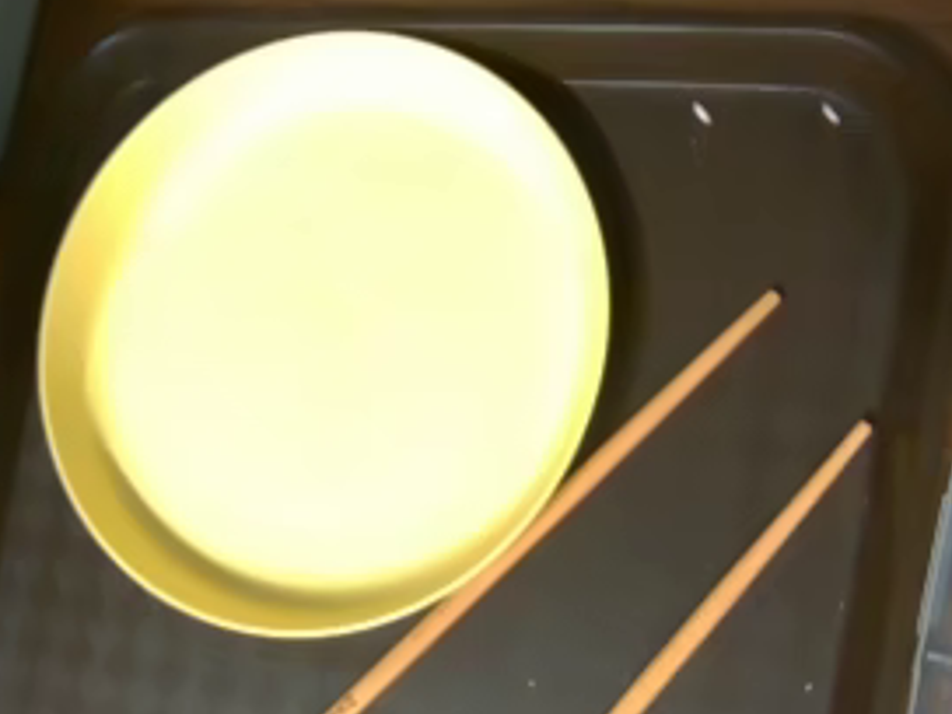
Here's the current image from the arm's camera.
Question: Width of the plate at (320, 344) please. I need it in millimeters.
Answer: About 185 millimeters

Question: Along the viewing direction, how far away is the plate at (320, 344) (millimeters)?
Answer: About 358 millimeters

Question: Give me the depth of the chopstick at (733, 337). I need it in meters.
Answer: About 0.317 meters

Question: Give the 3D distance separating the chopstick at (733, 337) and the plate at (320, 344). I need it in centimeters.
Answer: About 12.5 centimeters

